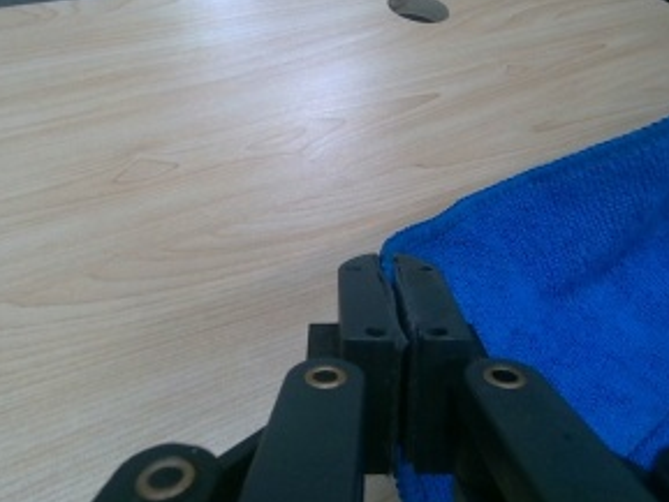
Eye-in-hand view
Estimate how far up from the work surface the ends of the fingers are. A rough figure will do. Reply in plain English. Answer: I'd estimate 8 centimetres.
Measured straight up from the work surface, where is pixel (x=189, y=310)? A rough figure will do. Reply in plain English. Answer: Its height is 0 centimetres.
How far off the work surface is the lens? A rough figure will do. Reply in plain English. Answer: The camera is at 18 centimetres.
